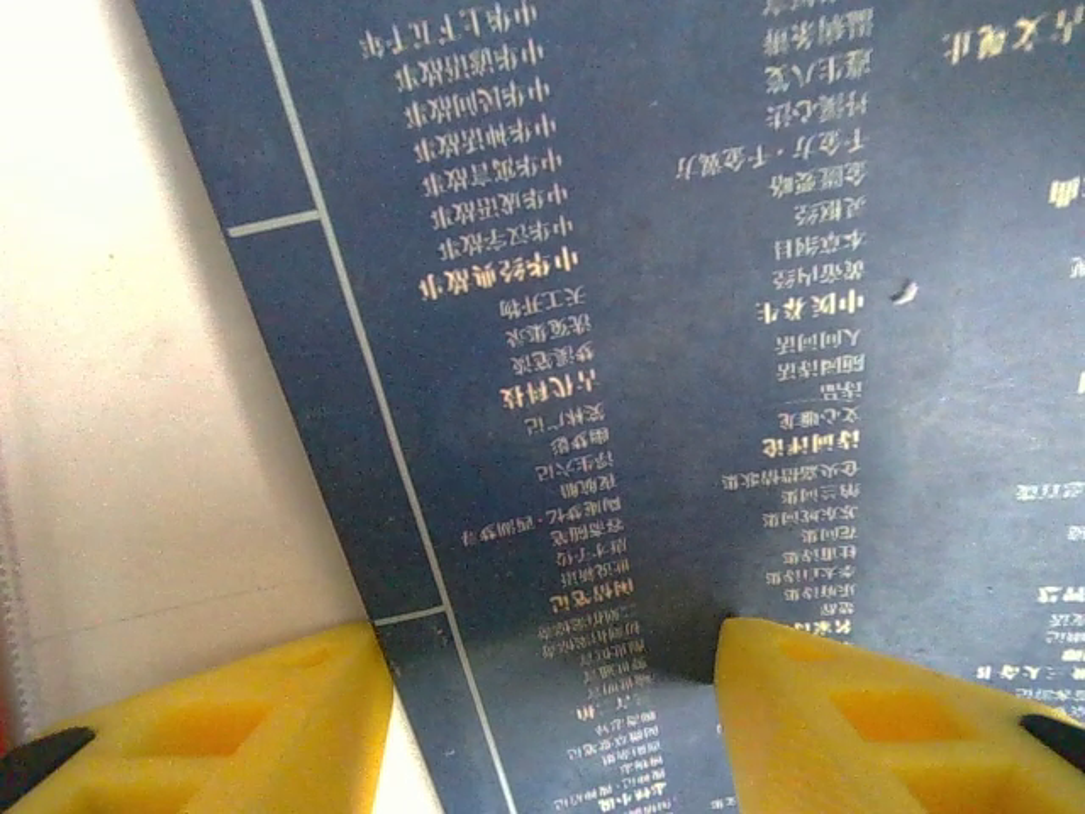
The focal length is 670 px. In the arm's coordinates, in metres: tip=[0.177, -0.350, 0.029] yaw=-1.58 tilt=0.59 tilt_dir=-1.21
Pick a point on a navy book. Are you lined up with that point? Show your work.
Navy book: at (678, 340)
Spot straight below the gripper: (554, 654)
Gap right in the picture: about 0.009 m
Gap up in the picture: about 0.045 m
Picture right, in the arm's axes = (cos(yaw), sin(yaw)) = (cos(-1.58), sin(-1.58)) = (-0.009, -1.000)
Picture up, in the arm's axes = (-sin(yaw), cos(yaw)) = (1.000, -0.009)
Move = gap right * picture right + gap up * picture up = 0.009 * (-0.009, -1.000) + 0.045 * (1.000, -0.009) = (0.045, -0.009) m
Goal = tip + move = (0.177, -0.350) + (0.045, -0.009) = (0.222, -0.359) m
Distance to move = sqrt(0.045^2 + (-0.009)^2) = 0.046 m
Lined up (within 0.02 m)? 0.046 >= 0.02, so no
